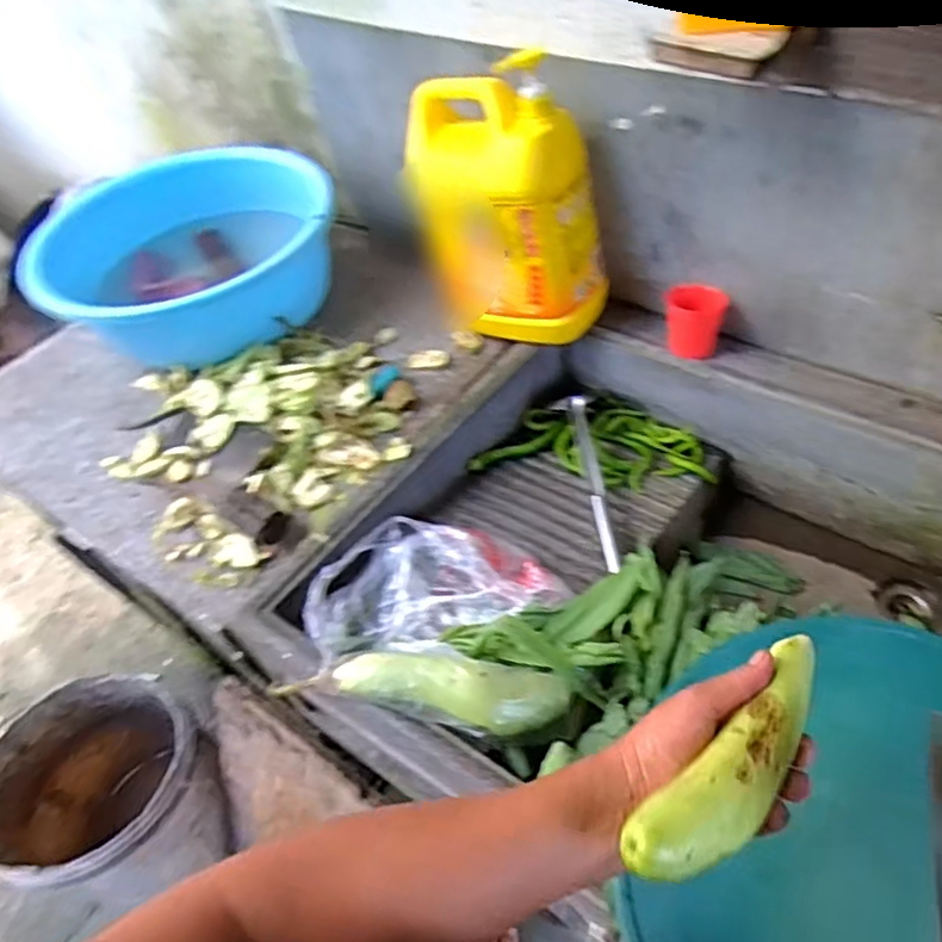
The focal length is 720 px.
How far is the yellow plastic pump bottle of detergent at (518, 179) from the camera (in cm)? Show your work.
Edges: (469, 76), (550, 345)
True size ≈ 32.8 cm
Size in the image = √((550 − 469)² + (345 − 76)²) = 281 px
Distance = focal length × true size / size in the image = 720 × 32.8 / 281 = 84.0 cm
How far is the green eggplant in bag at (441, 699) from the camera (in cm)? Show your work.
Edges: (276, 691), (571, 704)
True size ≈ 24.7 cm
Size in the image = √((571 − 276)² + (704 − 691)²) = 295 px
Distance = focal length × true size / size in the image = 720 × 24.7 / 295 = 60.3 cm
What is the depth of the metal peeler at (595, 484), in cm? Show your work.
Edges: (564, 398), (621, 567)
True size ≈ 20.2 cm
Size in the image = √((621 − 564)² + (567 − 398)²) = 178 px
Distance = focal length × true size / size in the image = 720 × 20.2 / 178 = 81.7 cm
